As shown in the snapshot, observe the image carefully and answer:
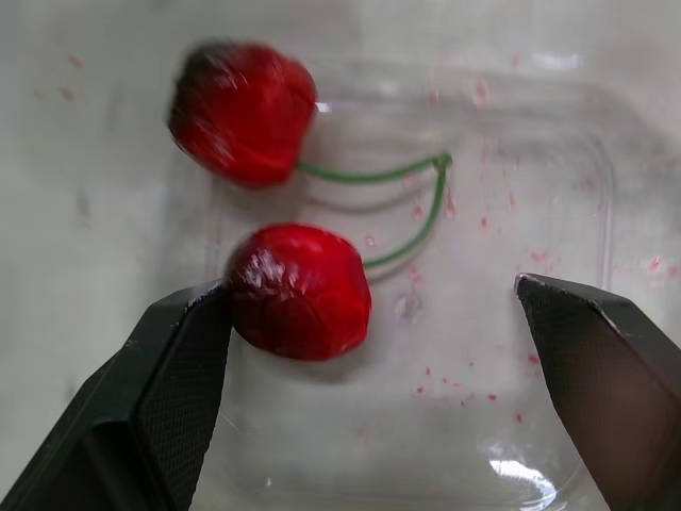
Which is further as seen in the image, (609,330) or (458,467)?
(458,467)

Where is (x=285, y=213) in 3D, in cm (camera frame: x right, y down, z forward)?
(-1.4, -1.1, 10.3)

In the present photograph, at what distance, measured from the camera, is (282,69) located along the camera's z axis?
8.9 cm

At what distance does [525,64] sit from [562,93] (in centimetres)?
1.2

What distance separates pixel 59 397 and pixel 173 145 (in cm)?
6.9

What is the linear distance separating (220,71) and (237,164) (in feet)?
0.061

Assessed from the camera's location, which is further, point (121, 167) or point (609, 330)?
point (121, 167)

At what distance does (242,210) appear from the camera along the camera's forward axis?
4.05 inches

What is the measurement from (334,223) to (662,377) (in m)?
0.070

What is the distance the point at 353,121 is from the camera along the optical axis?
104 millimetres

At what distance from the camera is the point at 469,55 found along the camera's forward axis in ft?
0.344

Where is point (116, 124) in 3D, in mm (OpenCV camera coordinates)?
(-56, -33, 102)

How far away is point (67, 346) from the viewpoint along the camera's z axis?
0.102 m

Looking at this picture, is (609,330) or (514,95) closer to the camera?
(609,330)

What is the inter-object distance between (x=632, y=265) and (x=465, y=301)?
0.146ft

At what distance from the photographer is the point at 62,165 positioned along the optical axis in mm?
103

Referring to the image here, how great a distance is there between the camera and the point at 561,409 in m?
0.085

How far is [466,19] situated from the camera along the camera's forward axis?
4.11 inches

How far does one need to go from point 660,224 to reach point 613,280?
19 mm

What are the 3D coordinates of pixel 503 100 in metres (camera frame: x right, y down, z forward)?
(0.041, -0.040, 0.105)

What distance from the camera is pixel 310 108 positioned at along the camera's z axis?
9.7 centimetres
